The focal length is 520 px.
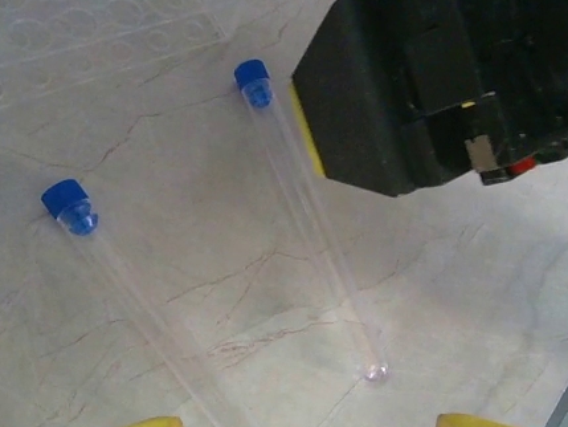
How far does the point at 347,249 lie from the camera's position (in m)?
0.252

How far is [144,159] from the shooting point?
235 millimetres

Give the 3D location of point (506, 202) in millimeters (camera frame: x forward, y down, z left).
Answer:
(297, -6, -129)

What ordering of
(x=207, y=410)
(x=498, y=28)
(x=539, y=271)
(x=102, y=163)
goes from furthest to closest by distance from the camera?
(x=539, y=271), (x=102, y=163), (x=207, y=410), (x=498, y=28)

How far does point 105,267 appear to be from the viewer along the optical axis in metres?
0.214

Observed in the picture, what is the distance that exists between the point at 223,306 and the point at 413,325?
95mm

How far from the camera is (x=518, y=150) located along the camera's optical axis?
4.94 inches

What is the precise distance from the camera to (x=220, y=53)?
0.876 feet

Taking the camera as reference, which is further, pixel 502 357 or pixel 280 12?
pixel 280 12

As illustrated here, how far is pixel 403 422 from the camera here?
0.231 meters

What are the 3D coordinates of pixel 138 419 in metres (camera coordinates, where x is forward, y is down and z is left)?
(0.198, 0.079, 0.056)

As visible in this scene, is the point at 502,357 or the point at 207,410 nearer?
the point at 207,410

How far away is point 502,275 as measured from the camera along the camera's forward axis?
278 mm

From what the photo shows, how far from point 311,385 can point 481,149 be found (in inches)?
5.37

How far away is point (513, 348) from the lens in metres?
0.264

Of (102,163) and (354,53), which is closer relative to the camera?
(354,53)

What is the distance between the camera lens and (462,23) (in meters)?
0.120

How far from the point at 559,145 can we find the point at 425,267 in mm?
133

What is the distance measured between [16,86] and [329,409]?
0.631 ft

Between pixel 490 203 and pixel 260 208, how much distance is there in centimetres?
13.7

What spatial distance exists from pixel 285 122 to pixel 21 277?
13.9 centimetres

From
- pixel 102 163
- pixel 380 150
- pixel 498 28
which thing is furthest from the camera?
pixel 102 163

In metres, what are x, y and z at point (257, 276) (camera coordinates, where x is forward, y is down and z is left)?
(0.233, 0.028, 0.012)
